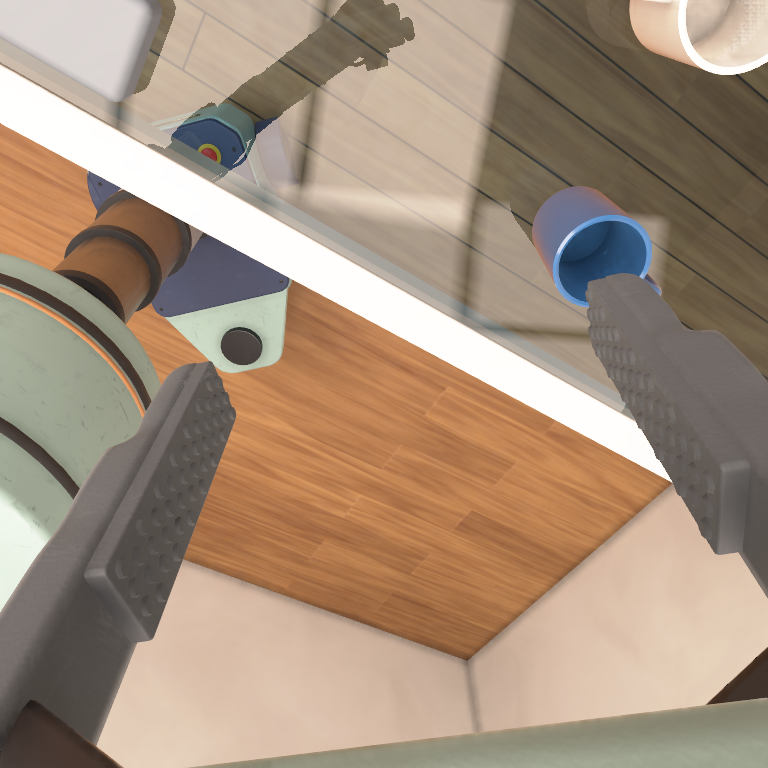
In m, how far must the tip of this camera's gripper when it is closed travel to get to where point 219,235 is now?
0.41

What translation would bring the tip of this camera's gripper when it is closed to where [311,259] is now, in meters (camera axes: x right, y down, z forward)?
(-0.064, -0.097, 0.378)

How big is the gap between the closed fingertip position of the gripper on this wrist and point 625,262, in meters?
0.39

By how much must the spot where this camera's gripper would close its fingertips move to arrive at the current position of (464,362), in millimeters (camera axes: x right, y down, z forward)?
(71, -13, 437)

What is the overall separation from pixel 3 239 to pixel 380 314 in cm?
145.7

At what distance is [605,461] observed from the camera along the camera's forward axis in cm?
204.4

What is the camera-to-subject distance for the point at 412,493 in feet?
6.91

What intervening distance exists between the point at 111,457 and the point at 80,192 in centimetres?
164.9

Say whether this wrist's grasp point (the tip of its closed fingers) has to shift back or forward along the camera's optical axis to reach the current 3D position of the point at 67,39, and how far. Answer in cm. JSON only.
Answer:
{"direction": "forward", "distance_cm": 25.9}

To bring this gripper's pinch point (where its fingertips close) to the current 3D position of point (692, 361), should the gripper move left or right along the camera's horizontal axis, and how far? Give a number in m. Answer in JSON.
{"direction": "right", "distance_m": 0.043}

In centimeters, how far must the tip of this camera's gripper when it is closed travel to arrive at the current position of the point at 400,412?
178.2

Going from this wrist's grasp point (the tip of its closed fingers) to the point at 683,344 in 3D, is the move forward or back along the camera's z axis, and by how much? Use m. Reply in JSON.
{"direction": "back", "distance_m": 0.039}

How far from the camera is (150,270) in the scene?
0.95 meters

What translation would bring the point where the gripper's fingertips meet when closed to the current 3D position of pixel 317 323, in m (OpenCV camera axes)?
(-0.191, -0.164, 1.601)

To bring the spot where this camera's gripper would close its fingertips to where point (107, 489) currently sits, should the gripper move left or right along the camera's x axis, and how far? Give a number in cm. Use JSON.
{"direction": "left", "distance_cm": 4.8}

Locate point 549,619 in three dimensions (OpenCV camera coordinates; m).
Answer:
(0.627, 0.893, 2.332)

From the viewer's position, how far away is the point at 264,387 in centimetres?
185.1

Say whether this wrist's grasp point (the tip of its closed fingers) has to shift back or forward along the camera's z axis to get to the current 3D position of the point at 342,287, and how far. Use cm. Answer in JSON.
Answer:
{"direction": "forward", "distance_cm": 39.3}

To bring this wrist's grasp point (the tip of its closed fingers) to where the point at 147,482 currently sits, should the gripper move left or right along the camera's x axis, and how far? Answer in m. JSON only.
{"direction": "left", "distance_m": 0.042}

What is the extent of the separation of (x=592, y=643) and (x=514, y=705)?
431 millimetres
